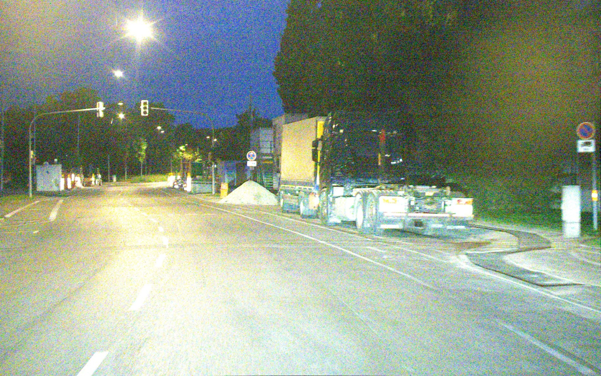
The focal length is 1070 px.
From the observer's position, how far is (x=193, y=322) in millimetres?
11672

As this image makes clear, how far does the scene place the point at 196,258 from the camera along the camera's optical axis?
21097 millimetres

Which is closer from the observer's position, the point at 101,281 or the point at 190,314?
the point at 190,314

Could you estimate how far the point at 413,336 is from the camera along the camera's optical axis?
10690 millimetres

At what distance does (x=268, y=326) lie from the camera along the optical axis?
11.3 meters

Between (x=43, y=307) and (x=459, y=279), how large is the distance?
6924 mm

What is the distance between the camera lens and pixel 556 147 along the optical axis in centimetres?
3589

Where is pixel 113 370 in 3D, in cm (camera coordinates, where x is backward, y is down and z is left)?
(-870, 150, 150)

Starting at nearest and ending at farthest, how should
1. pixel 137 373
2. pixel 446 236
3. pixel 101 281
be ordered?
pixel 137 373 < pixel 101 281 < pixel 446 236

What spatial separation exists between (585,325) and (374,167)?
2231 cm

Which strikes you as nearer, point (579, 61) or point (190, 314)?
point (190, 314)

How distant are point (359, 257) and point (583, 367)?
12.6 meters

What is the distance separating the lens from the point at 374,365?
8.85 m

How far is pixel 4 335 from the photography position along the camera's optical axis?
1103 cm

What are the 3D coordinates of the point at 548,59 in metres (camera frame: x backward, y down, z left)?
(-38.19, -4.42, -8.89)

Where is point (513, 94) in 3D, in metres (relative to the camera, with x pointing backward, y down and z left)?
(-37.54, -3.11, -7.51)

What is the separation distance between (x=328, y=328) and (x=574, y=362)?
8.78ft

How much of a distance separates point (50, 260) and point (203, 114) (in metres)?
53.5

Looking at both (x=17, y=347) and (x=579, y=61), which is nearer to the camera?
(x=17, y=347)

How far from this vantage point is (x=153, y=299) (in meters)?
14.1

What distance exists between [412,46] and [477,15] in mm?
8123

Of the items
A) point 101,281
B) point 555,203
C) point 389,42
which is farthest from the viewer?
point 389,42

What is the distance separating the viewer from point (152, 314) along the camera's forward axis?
12255 millimetres
